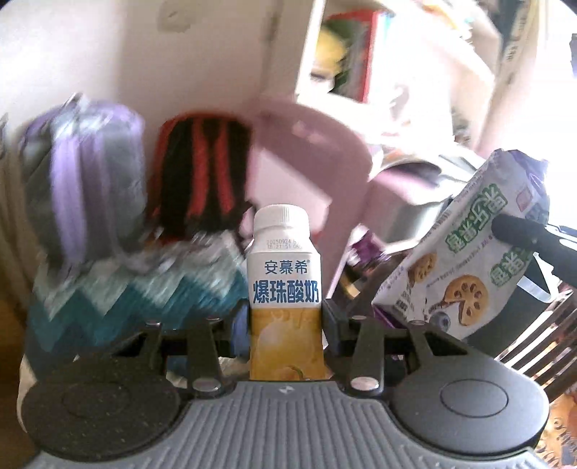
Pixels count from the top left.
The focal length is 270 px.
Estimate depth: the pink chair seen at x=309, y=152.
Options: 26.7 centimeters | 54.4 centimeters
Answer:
54.4 centimeters
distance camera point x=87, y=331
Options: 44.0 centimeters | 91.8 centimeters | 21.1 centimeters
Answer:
44.0 centimeters
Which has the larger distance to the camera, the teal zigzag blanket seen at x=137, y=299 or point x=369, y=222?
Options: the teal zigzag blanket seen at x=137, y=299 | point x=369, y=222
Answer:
the teal zigzag blanket seen at x=137, y=299
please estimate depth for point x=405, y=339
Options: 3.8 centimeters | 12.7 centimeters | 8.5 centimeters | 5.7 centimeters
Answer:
8.5 centimeters
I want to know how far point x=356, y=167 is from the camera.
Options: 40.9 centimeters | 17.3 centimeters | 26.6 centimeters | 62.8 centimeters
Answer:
40.9 centimeters
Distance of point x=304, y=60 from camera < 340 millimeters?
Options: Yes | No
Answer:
No
